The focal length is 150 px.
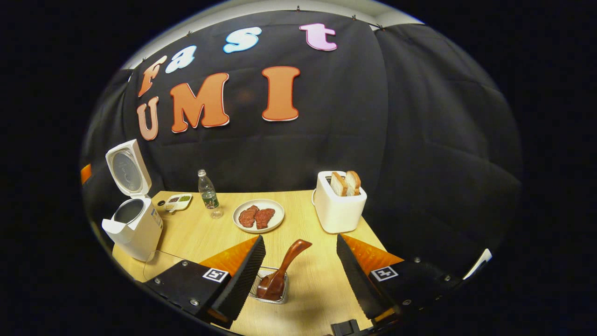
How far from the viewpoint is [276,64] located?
48.8 centimetres

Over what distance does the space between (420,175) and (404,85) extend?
0.47 m

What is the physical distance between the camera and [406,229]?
52.0 centimetres

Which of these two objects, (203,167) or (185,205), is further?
(203,167)

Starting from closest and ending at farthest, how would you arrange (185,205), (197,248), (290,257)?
(290,257)
(197,248)
(185,205)

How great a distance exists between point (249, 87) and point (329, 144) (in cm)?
47.3

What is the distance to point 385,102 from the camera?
0.60 meters

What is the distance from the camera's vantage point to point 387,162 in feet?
2.20

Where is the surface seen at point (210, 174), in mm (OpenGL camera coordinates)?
(-464, -21, -677)

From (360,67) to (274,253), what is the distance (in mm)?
931

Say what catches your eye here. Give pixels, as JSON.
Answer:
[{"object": "wooden spoon", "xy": [282, 270]}, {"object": "open rice cooker", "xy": [133, 224]}]

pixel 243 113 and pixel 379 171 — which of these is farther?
pixel 379 171

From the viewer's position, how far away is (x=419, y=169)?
1.542ft

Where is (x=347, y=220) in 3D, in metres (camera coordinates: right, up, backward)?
(0.141, -0.164, -0.402)

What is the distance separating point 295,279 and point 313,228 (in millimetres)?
220

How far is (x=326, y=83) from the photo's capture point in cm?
55.0

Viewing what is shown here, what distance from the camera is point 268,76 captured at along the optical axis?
0.51 meters

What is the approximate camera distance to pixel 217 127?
22.86 inches
